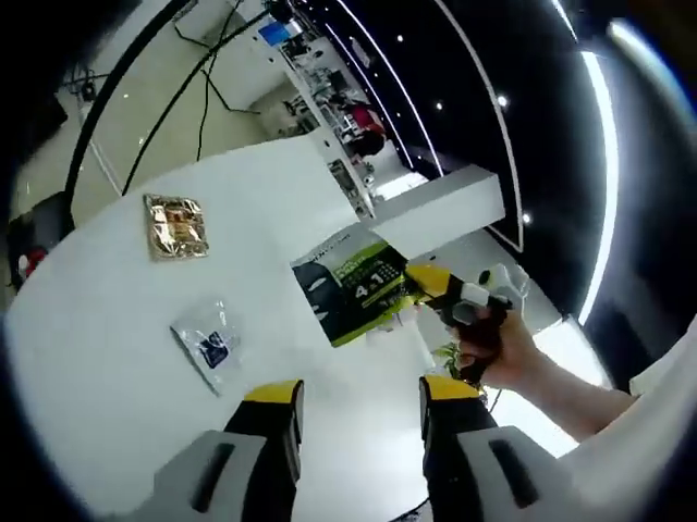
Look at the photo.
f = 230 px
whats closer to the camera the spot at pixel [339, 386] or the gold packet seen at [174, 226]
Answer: gold packet seen at [174, 226]
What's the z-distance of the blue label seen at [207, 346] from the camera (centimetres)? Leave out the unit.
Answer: 13.8
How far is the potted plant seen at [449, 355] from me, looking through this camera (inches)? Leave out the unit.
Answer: 47.6
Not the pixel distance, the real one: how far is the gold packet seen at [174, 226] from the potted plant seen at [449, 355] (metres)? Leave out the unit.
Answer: 1.358
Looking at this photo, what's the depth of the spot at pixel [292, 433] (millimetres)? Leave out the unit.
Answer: 71
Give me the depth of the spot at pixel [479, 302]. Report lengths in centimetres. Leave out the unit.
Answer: 22.4
